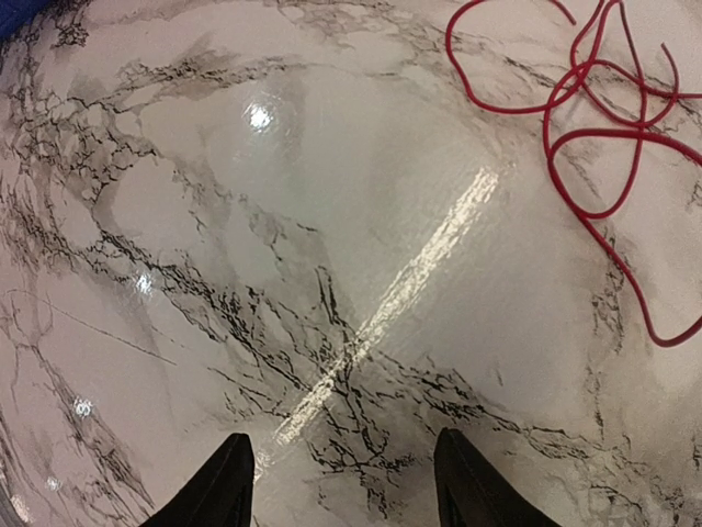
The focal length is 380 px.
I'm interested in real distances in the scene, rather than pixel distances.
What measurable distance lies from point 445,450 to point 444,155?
0.311 feet

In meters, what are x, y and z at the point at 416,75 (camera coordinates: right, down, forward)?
(0.029, -0.071, 0.131)

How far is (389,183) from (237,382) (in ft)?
0.316

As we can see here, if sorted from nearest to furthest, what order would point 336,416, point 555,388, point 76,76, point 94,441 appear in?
1. point 555,388
2. point 336,416
3. point 94,441
4. point 76,76

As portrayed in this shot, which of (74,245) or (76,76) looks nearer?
(74,245)

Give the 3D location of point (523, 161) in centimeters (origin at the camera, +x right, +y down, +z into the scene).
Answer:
(6.3, -3.4, 11.8)

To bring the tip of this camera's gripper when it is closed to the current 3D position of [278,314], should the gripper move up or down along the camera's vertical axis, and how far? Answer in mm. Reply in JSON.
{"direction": "up", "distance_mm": 32}

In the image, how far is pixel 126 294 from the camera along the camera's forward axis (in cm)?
16.4

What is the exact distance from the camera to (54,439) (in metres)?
0.180

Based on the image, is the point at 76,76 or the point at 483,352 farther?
the point at 76,76

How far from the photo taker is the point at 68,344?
17.7 cm

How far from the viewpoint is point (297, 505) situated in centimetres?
13.1

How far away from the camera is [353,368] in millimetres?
130

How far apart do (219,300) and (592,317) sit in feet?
0.458

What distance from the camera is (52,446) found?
0.181 meters

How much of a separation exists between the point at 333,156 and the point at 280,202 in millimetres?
27

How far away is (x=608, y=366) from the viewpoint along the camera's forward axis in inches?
4.10

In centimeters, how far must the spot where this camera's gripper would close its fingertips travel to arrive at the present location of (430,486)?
4.9

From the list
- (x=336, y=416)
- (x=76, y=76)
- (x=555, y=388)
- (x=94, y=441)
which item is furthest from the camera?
(x=76, y=76)

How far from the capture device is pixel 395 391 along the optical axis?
0.125 m

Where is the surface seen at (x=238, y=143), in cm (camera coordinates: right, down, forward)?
(-4.4, -5.0, 15.1)

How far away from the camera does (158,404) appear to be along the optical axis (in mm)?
154

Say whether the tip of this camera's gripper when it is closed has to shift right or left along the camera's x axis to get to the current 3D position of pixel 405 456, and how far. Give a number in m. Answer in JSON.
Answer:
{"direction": "right", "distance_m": 0.021}

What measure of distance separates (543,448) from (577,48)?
15.1 centimetres

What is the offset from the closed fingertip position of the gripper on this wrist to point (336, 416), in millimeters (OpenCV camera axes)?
(-3, 5, 36)

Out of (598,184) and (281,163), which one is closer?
(598,184)

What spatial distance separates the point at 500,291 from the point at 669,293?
6.6 cm
